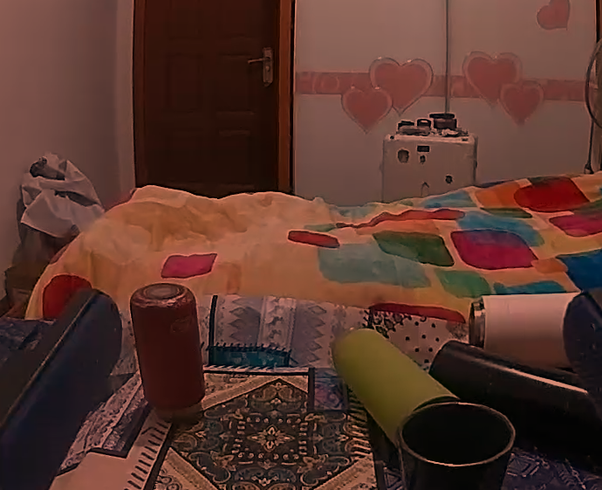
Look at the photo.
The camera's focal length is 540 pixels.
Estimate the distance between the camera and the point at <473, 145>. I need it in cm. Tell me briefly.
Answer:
Somewhere near 195.3cm.
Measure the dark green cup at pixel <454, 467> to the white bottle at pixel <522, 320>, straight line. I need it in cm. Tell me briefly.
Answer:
Somewhere around 27.1cm.
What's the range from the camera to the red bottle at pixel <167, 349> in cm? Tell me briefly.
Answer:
It's roughly 45.8cm from the lens.
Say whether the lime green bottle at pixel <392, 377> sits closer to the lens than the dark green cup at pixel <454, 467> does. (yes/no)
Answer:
No.
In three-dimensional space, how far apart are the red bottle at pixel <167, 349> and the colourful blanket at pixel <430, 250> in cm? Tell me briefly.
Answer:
approx 64.0cm
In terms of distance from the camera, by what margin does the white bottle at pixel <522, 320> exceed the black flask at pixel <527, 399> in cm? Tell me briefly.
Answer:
9.8cm behind.
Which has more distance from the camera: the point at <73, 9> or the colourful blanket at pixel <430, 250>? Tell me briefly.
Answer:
The point at <73, 9> is the more distant one.
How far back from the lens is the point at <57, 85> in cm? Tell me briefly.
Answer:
About 212.4cm from the camera.
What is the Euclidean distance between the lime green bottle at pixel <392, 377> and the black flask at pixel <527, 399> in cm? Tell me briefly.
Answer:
Looks like 11.8cm.
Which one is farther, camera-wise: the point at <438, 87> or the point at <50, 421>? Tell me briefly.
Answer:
My answer is the point at <438, 87>.
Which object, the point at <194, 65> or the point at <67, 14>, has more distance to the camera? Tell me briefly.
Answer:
Farther: the point at <194, 65>
